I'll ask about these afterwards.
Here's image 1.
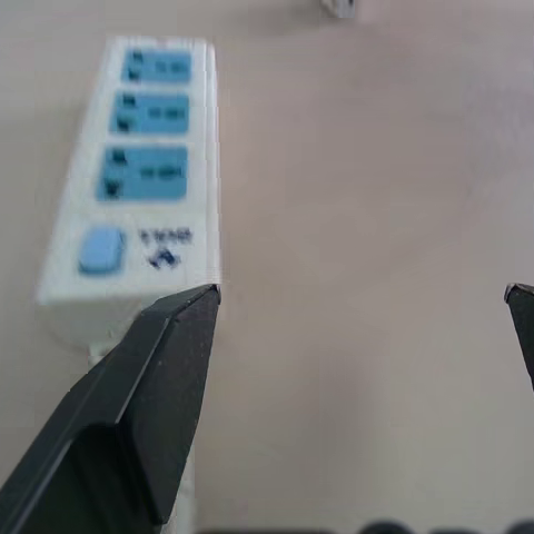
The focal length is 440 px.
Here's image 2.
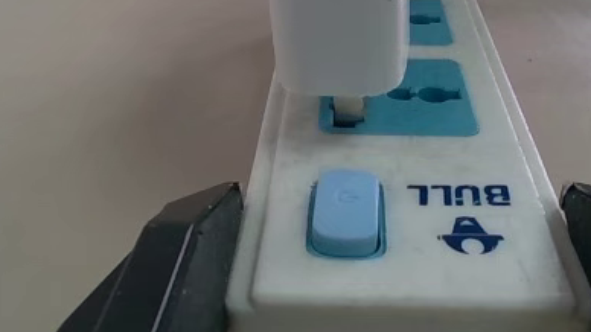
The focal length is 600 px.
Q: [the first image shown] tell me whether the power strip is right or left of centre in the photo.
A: Left
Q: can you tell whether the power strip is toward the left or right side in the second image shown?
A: Right
